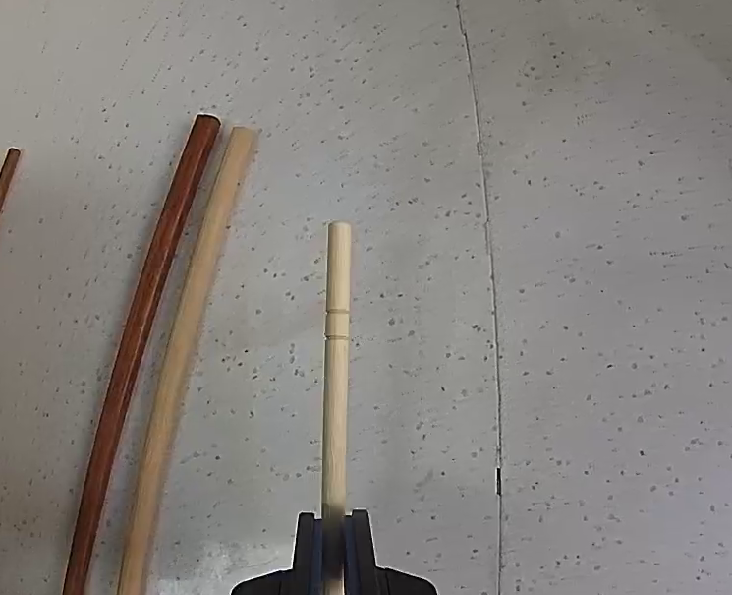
Compared to point (629, 261), how much farther from the lens is point (385, 75)?
A: 0.026m
B: 0.039m
A
Camera-to-point (259, 436) range?
A: 0.031m
B: 0.163m
C: 0.094m
D: 0.054m
B
How far away does point (559, 542) sit from the point where this was shot?
A: 0.145m
B: 0.279m
A
Looking at this photo, what's the depth of point (323, 536)?
A: 0.050m
B: 0.183m
C: 0.119m
D: 0.077m
C
